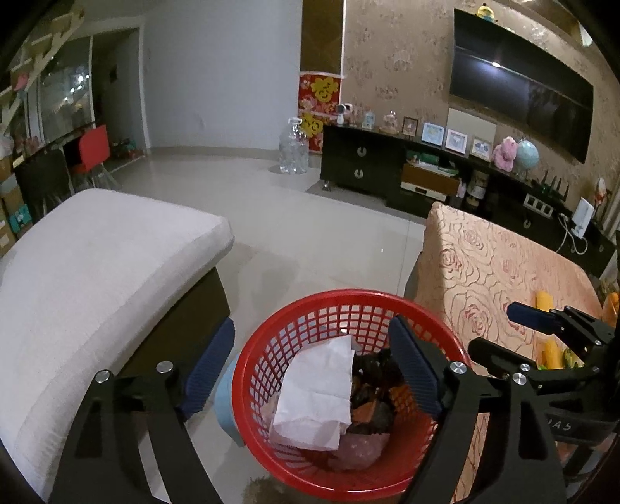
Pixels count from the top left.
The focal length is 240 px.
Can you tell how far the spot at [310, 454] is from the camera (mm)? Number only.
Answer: 236
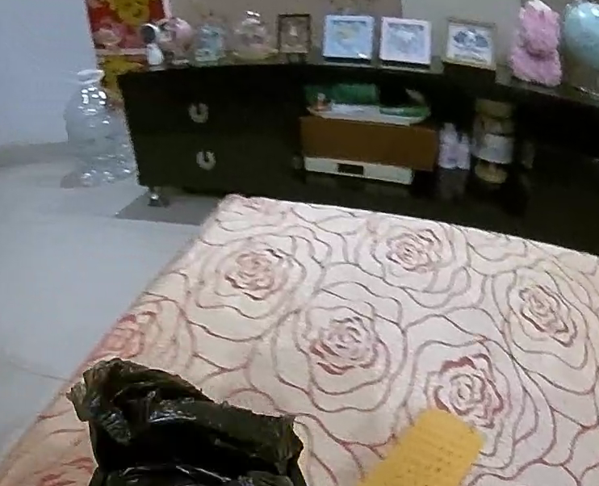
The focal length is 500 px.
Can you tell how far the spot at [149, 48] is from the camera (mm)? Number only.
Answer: 1367
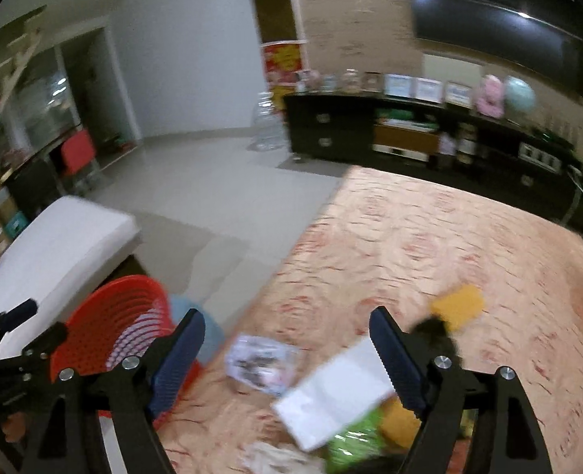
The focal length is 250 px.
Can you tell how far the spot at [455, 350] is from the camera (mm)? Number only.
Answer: 193
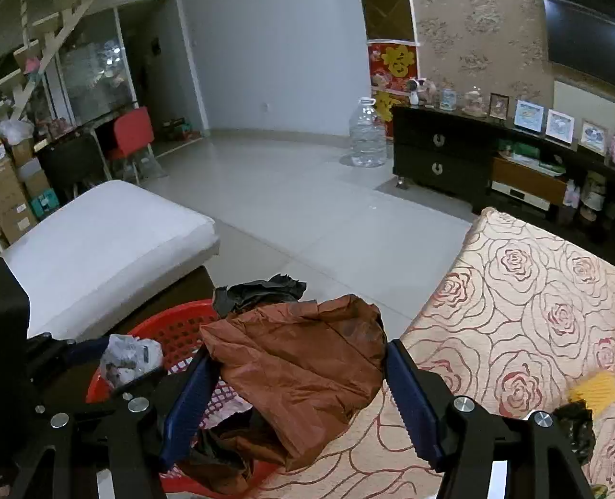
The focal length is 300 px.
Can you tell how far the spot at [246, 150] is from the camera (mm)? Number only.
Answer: 2440
